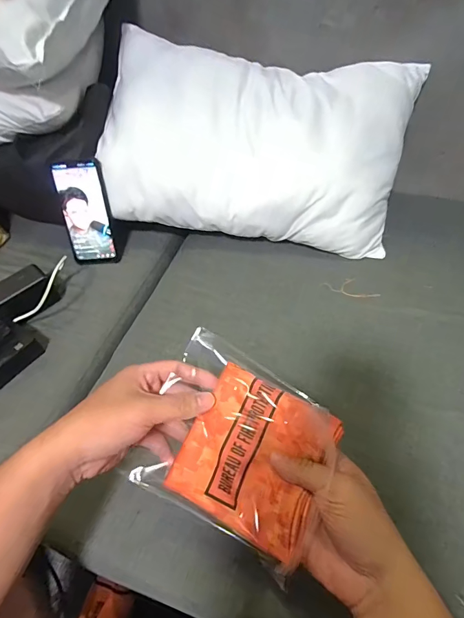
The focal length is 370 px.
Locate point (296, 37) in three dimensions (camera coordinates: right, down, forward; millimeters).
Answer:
(107, -448, 611)

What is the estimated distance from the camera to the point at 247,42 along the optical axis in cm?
62.9

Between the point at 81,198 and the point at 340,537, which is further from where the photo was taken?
the point at 81,198

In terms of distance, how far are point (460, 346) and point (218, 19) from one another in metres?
0.634

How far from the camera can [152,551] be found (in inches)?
14.48

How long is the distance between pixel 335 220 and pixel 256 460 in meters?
0.391

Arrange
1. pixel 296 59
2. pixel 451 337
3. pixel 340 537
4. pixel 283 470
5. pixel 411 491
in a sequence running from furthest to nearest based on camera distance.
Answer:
1. pixel 296 59
2. pixel 451 337
3. pixel 411 491
4. pixel 283 470
5. pixel 340 537

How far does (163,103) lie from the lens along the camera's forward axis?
55.7cm

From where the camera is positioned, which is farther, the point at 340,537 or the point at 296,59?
the point at 296,59

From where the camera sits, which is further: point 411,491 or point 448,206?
point 448,206

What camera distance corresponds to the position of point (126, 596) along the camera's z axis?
2.065ft

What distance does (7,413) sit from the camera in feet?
1.626

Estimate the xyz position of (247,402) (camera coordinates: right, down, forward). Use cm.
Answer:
(1.4, 8.2, 32.3)

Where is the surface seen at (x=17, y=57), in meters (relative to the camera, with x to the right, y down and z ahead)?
(-0.261, -0.307, 0.450)

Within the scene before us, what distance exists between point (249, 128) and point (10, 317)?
0.441 meters

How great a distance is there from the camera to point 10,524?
0.262 metres

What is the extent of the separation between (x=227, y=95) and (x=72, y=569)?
0.882m

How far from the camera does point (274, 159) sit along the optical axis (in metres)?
0.539

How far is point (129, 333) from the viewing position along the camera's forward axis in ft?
1.802

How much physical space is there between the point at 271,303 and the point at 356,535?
33.9cm

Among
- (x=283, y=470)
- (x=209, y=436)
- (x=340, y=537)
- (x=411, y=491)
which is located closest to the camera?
(x=340, y=537)

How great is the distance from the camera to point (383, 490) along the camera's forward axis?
0.381 metres

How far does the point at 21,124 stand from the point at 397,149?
0.568 metres
